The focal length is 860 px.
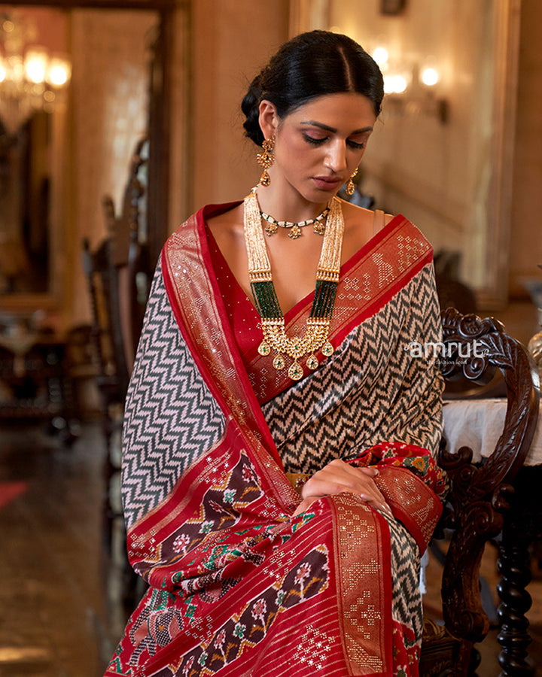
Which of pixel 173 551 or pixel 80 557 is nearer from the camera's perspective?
pixel 173 551

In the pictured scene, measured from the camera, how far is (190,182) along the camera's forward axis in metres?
7.00

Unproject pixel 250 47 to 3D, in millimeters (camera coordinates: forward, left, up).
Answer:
(6742, 163, 2293)

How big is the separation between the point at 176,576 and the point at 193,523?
0.13 m

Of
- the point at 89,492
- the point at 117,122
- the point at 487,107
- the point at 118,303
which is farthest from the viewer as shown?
the point at 117,122

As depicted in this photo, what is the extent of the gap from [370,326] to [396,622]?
0.62 metres

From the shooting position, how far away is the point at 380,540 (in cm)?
140

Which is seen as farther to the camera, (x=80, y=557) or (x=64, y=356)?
(x=64, y=356)

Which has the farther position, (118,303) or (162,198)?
(162,198)

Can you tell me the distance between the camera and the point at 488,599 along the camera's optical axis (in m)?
2.82

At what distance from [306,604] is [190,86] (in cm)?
611

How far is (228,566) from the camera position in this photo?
4.84 feet

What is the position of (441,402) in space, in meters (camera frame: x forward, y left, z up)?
(1.87, -0.37, -0.14)

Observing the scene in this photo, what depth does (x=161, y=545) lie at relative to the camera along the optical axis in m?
1.67

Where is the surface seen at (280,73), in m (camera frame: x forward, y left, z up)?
(1.76, -0.02, 0.54)

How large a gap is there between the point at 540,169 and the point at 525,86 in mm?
664

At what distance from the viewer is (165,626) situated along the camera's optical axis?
1.58 metres

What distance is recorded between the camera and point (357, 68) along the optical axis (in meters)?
1.70

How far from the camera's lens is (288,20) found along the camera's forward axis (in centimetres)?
676

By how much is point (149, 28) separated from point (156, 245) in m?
2.76

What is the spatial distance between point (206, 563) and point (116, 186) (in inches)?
306

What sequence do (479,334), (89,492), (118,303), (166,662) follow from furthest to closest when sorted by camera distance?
1. (89,492)
2. (118,303)
3. (479,334)
4. (166,662)

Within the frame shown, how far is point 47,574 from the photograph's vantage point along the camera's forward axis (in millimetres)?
3453
